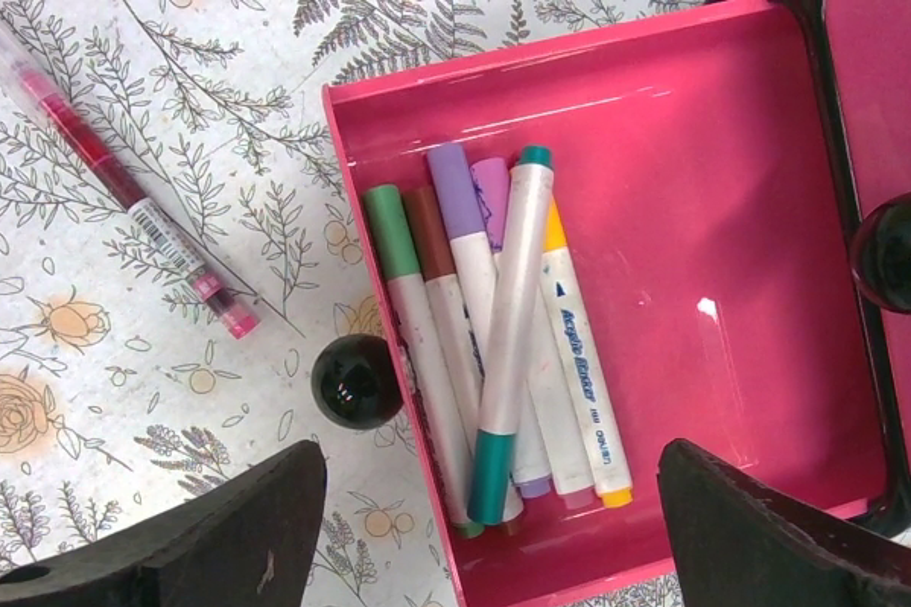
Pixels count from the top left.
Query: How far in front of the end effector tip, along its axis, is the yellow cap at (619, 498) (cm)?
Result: approx. 3.3 centimeters
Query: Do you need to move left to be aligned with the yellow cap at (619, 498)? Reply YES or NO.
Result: NO
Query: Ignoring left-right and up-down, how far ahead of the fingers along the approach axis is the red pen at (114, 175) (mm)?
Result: approx. 118 millimeters
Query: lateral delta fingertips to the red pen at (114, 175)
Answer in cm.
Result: left: 13.3 centimeters
